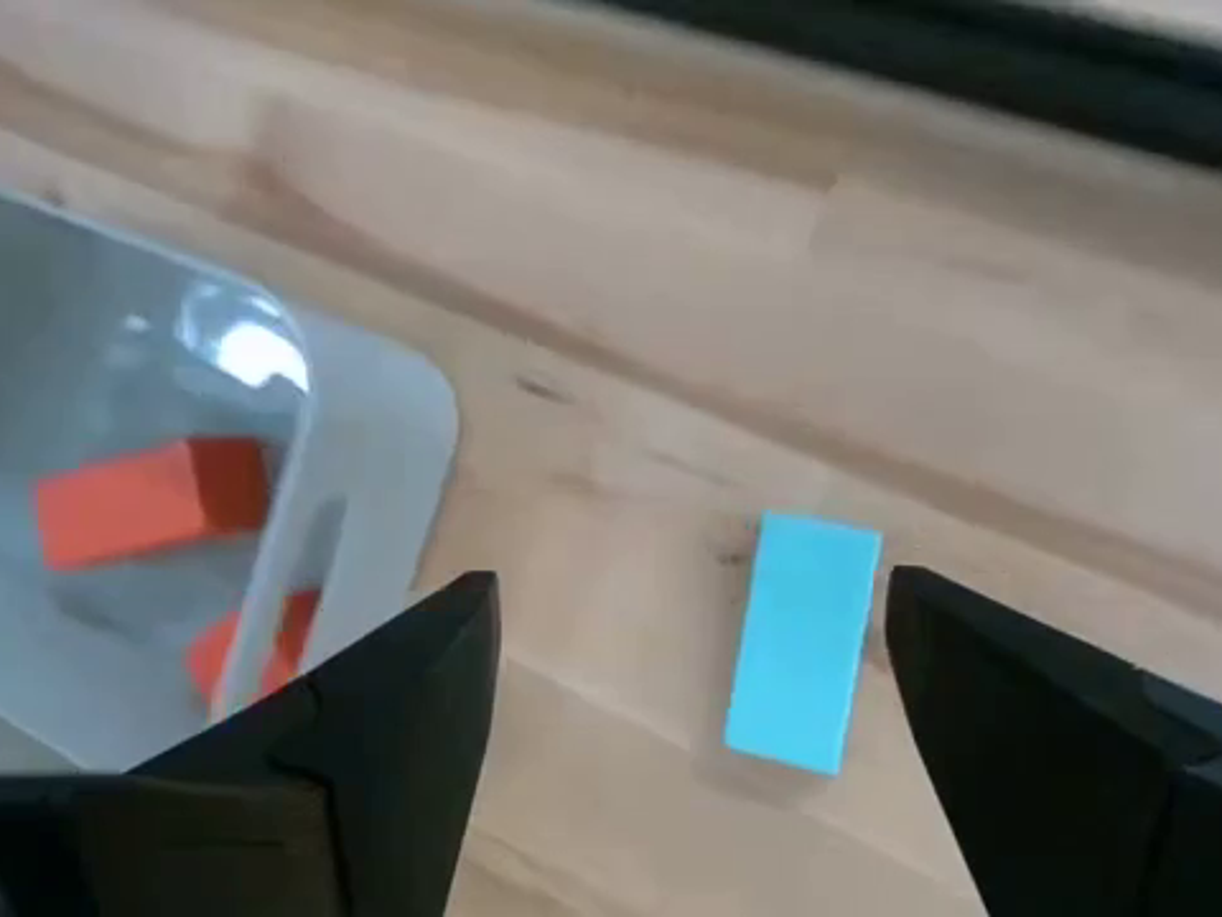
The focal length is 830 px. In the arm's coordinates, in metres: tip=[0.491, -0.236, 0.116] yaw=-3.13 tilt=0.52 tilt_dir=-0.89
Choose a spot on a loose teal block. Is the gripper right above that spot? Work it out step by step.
Loose teal block: at (805, 640)
Going straight down, the gripper lands at: (805, 548)
Gap right in the picture ≈ 0.000 m
Gap up in the picture ≈ -0.023 m
Picture right, in the arm's axes = (cos(yaw), sin(yaw)) = (cos(-3.13), sin(-3.13)) = (-1.000, -0.012)
Picture up, in the arm's axes = (-sin(yaw), cos(yaw)) = (0.012, -1.000)
Move = gap right × picture right + gap up × picture up = 0.000 × (-1.000, -0.012) + (-0.023) × (0.012, -1.000) = (0.000, 0.023) m
Goal = tip + move = (0.491, -0.236) + (0.000, 0.023) = (0.491, -0.213) m
Distance to move = √(0.000² + 0.023²) = 0.023 m
Lined up (within 0.02 m)? 0.023 ≥ 0.02, so no
